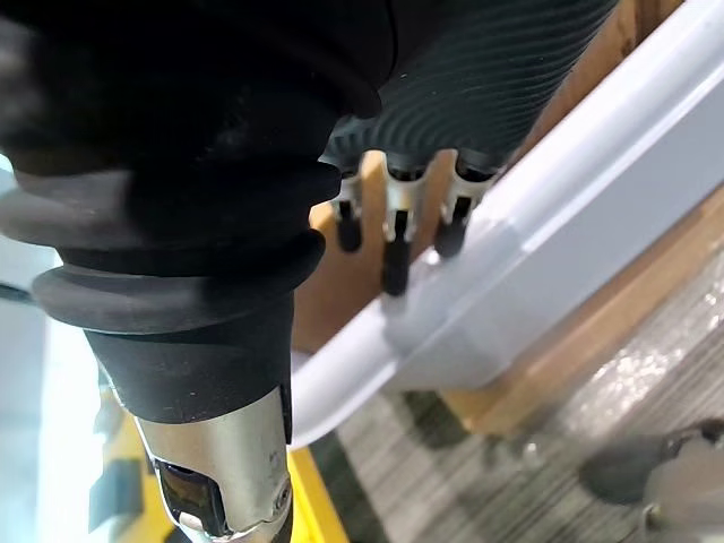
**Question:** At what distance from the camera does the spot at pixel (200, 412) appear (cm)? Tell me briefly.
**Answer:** The camera is separated from the spot at pixel (200, 412) by 8.3 cm.

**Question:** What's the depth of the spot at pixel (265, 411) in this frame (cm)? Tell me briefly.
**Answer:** In this image, the depth of the spot at pixel (265, 411) is roughly 9.2 cm.

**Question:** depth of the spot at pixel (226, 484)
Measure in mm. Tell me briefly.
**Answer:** The spot at pixel (226, 484) has a depth from the camera of 97 mm.

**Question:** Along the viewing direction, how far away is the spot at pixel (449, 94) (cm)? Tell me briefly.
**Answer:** The distance between the lens and the spot at pixel (449, 94) is 7.7 cm.

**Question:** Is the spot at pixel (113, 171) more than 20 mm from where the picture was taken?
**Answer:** Yes

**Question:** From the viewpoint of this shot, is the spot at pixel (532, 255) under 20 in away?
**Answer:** Yes

